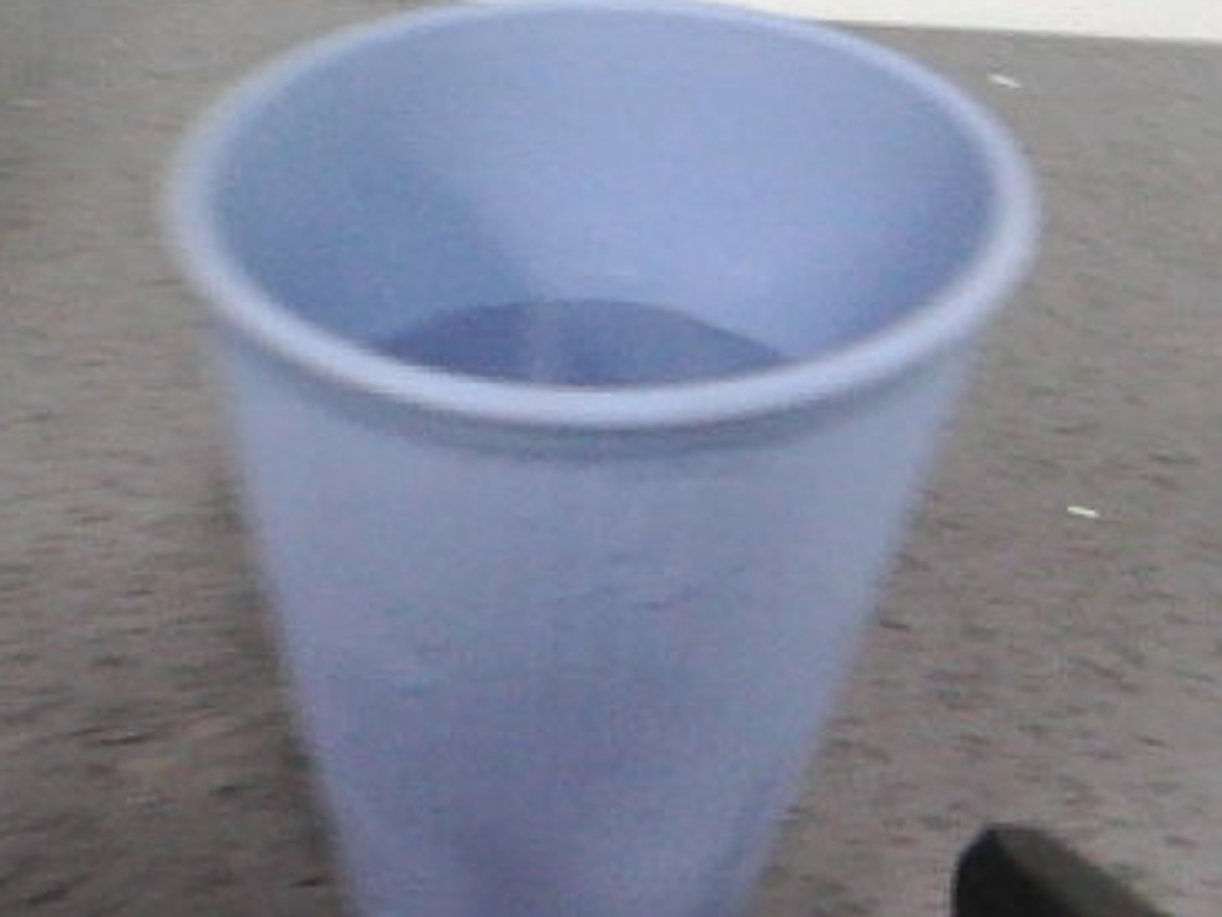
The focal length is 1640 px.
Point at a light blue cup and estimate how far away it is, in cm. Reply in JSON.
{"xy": [599, 475], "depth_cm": 13.6}
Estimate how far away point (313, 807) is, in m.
0.236
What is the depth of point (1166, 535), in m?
0.280
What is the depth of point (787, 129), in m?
0.186
